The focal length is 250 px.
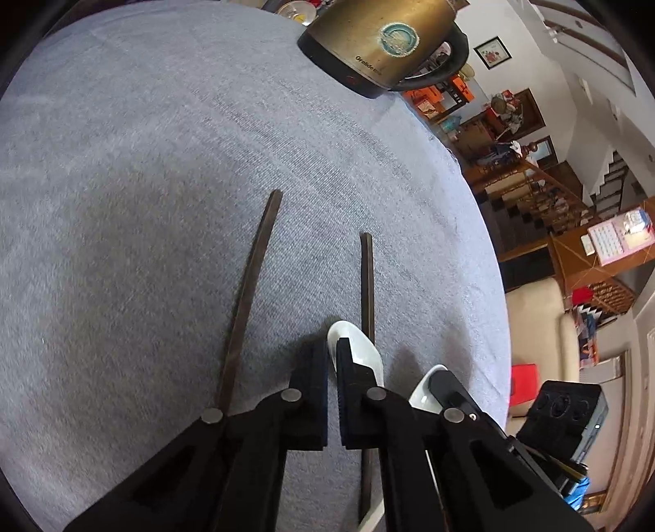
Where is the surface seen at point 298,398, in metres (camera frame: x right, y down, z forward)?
(-0.009, 0.038, 0.076)

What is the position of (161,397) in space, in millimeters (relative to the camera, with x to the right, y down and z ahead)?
(-65, 46, 76)

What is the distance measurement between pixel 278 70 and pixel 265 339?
0.244 meters

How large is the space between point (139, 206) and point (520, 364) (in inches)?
74.42

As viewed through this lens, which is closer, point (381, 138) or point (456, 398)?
point (456, 398)

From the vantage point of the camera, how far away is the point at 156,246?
9.1 cm

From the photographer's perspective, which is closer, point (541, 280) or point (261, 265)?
point (261, 265)

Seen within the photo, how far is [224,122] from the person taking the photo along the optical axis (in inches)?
5.01

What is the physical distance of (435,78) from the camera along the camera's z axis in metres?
0.276

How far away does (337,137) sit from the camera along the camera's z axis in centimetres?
19.7

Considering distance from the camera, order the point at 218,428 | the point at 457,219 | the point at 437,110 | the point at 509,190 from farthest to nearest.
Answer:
the point at 437,110 → the point at 509,190 → the point at 457,219 → the point at 218,428

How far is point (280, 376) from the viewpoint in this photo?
11.1 centimetres

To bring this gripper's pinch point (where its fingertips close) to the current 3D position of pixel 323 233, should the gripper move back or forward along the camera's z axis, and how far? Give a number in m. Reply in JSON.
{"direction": "forward", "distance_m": 0.023}

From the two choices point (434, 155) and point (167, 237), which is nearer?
point (167, 237)

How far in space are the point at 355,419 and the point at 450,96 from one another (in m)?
4.342

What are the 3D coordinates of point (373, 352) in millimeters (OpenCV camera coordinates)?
(26, 40, 137)

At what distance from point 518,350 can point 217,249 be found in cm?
188.5

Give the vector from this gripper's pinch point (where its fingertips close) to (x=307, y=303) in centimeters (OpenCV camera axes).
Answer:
(-1.0, -2.3, 0.2)

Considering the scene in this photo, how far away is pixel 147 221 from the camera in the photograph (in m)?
0.090

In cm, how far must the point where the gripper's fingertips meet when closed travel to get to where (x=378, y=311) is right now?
5.1

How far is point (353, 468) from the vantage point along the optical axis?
119 millimetres

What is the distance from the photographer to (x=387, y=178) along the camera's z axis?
0.746 ft

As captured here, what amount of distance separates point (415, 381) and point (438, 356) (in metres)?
0.044

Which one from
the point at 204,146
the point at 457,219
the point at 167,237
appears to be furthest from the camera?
the point at 457,219

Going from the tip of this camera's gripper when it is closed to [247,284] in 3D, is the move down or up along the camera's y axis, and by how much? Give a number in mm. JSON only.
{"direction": "up", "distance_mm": 33}

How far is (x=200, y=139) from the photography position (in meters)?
0.115

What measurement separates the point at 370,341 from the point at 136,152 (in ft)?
0.569
